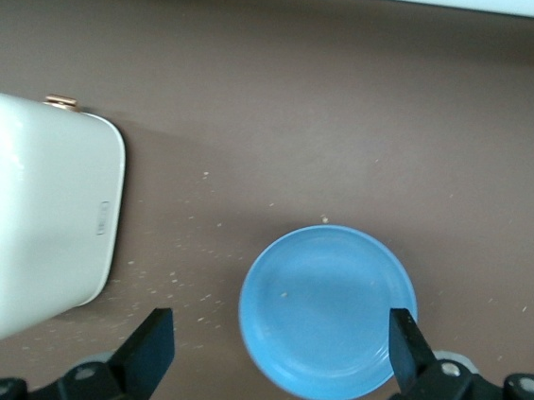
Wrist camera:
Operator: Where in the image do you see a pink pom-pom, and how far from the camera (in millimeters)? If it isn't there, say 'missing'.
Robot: missing
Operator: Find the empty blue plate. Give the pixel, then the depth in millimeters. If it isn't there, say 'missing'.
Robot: [326, 310], 430 millimeters
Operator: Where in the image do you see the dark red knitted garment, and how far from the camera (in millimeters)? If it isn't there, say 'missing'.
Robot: missing
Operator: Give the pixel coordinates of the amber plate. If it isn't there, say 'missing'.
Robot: missing
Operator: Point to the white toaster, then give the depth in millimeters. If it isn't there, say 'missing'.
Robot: [53, 220], 336 millimeters
